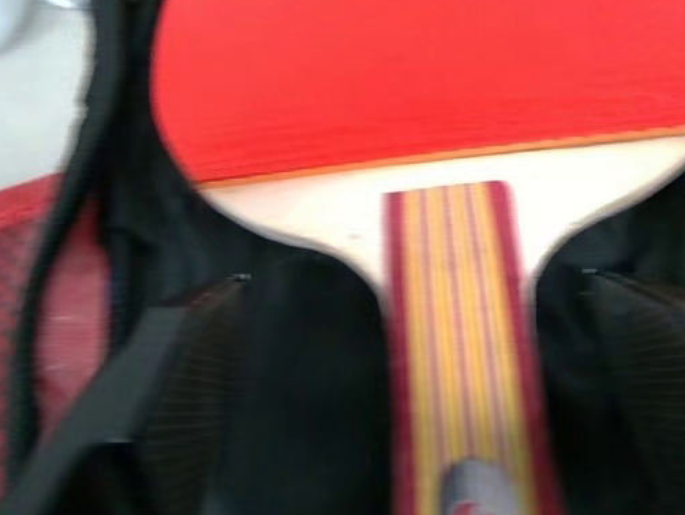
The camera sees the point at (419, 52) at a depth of 0.127m.
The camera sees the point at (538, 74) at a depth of 0.121m.
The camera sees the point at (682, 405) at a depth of 0.074m.
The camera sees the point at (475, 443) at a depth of 0.097m.
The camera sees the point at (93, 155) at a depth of 0.143m.
